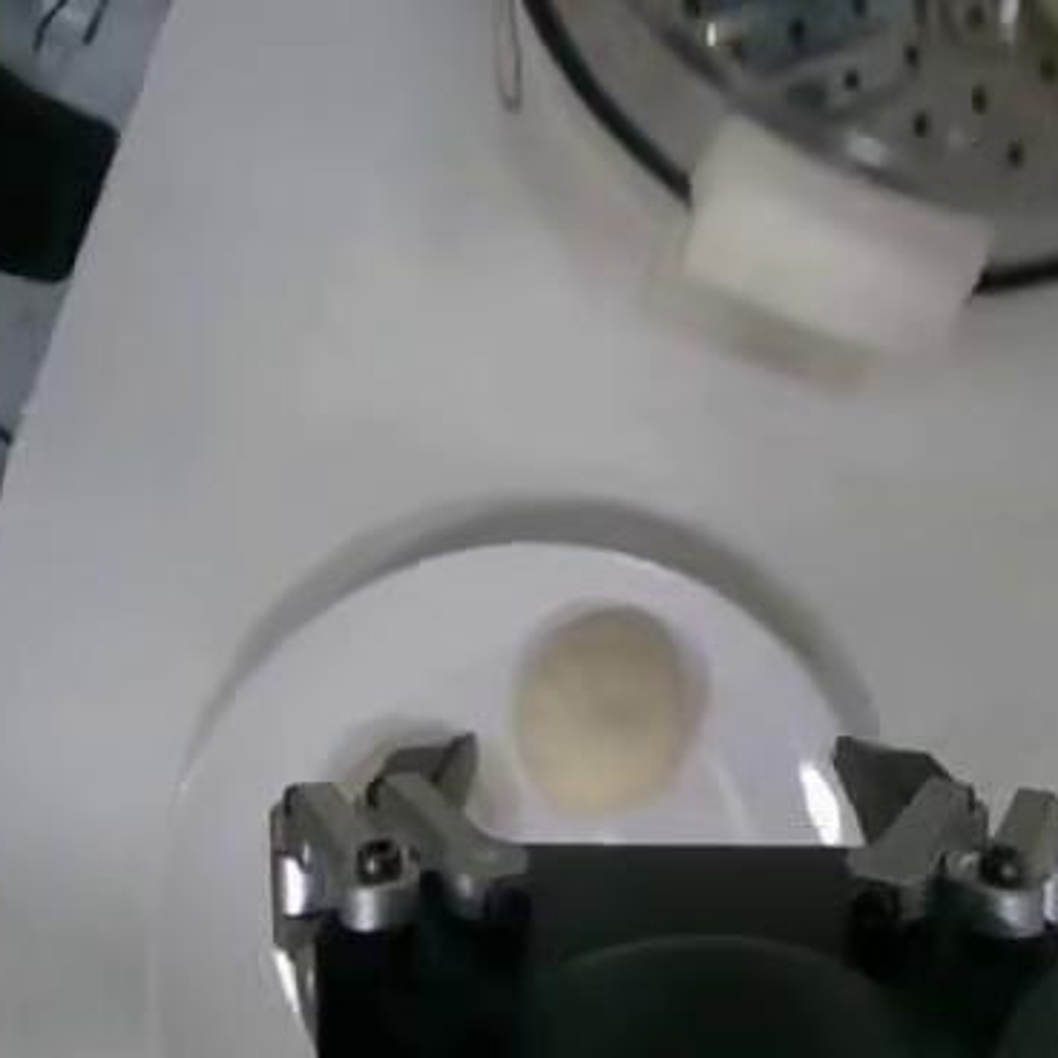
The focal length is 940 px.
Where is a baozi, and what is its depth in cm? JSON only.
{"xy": [605, 702], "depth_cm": 39.8}
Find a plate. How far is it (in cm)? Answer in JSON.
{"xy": [346, 662], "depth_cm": 38.3}
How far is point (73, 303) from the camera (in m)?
0.395
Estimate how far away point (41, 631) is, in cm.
38.4
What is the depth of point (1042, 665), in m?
0.432
